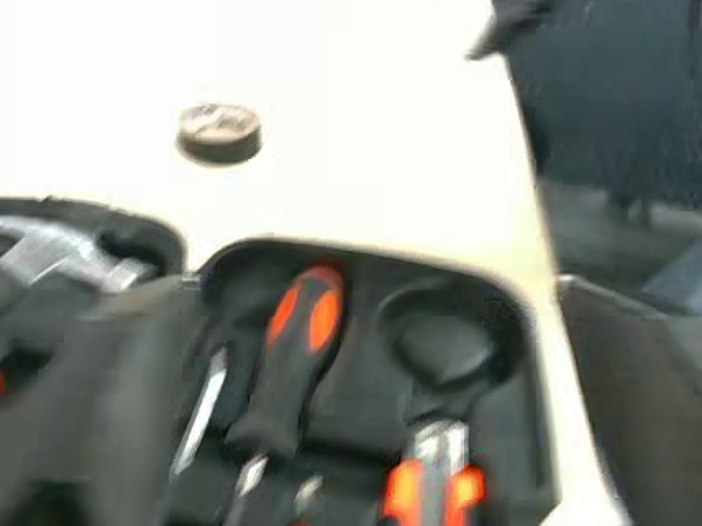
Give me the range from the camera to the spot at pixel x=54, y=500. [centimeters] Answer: 6.4
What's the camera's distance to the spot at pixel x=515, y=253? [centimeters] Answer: 33.2
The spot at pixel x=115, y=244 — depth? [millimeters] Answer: 287
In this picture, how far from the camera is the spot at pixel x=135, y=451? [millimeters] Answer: 79
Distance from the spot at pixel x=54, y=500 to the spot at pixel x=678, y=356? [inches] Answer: 2.8
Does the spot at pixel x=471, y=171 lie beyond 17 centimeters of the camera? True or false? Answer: True.
